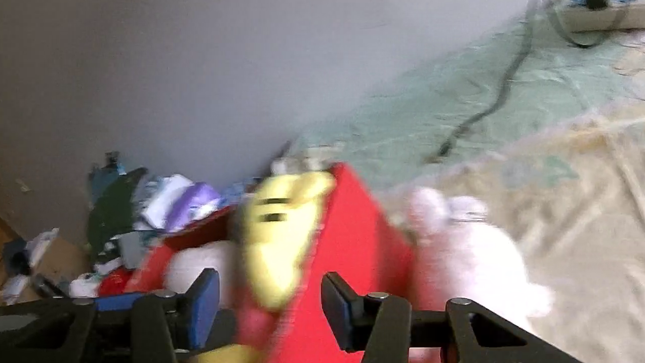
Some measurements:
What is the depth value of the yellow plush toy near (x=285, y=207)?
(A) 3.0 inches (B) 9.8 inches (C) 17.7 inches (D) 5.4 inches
B
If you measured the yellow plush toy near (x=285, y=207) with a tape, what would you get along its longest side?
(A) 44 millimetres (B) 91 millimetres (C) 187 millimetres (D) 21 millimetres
B
